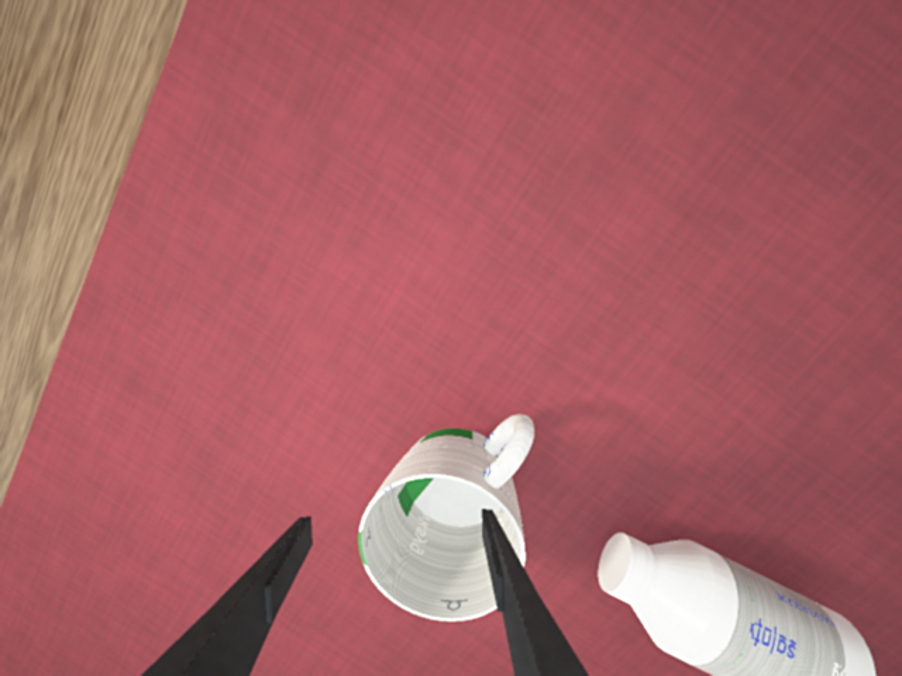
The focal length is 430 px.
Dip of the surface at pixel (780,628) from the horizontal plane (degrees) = 45
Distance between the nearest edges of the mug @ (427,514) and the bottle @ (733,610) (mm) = 51
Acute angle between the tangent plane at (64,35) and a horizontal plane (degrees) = 0
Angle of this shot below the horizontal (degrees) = 75
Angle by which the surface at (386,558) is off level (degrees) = 86
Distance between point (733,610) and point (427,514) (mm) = 158
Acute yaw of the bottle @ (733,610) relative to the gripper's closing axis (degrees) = 26
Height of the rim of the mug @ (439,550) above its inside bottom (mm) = 59
